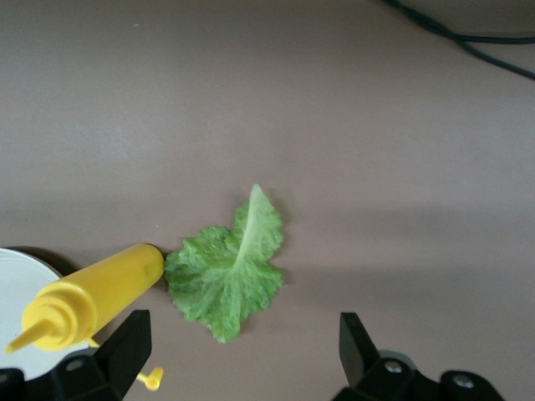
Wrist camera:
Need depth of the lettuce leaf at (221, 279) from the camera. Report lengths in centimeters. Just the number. 33.9
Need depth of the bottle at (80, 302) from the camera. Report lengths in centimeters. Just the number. 21.8
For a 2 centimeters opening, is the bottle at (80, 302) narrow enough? no
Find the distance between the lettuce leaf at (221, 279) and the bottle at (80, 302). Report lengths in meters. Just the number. 0.145
